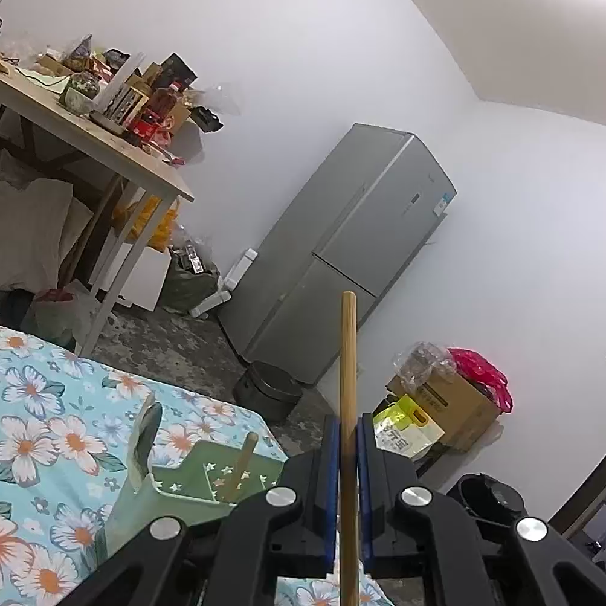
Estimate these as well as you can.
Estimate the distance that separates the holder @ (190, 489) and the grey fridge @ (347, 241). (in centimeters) Close to 187.5cm.
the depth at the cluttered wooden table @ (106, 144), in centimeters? I'd estimate 65.0cm.
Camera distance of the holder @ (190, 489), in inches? Close to 10.8in.
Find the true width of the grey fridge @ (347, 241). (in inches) My estimate is 33.2in.
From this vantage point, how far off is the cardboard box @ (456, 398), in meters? Close to 1.608m.
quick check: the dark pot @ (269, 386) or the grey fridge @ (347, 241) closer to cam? Looks like the dark pot.
